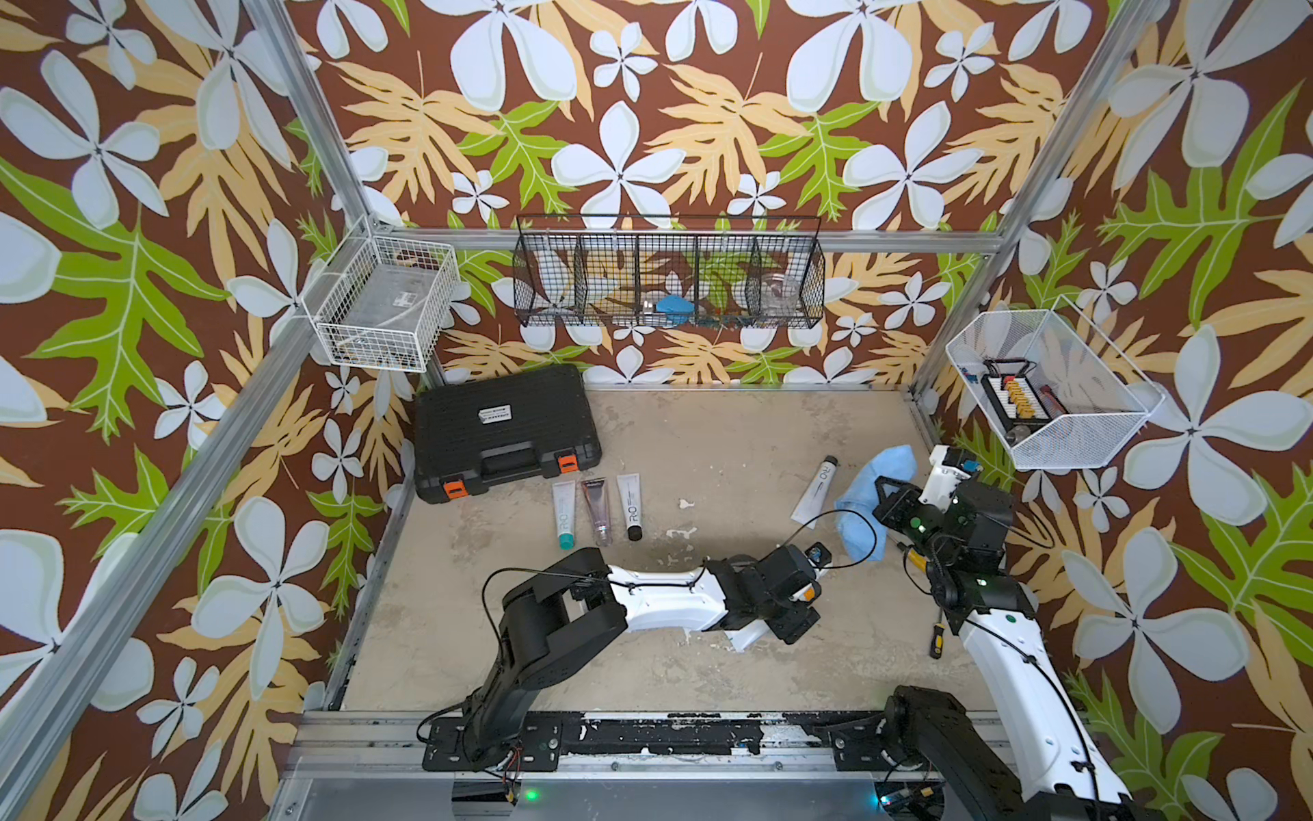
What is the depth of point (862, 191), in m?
0.899
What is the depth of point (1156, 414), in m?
0.660
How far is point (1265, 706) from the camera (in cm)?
54.0
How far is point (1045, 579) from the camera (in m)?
0.867
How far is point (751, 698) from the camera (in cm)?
80.2
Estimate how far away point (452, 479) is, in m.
0.990
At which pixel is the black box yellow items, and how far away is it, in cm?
(1007, 382), 86.3 cm
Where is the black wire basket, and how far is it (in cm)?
(580, 273), 99.2 cm
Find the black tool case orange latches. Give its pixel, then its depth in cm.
(476, 435), 105.9 cm
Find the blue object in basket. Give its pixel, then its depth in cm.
(676, 308), 96.4 cm
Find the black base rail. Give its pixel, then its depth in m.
(858, 741), 0.757 m
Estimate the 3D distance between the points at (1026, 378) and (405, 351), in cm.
104.7
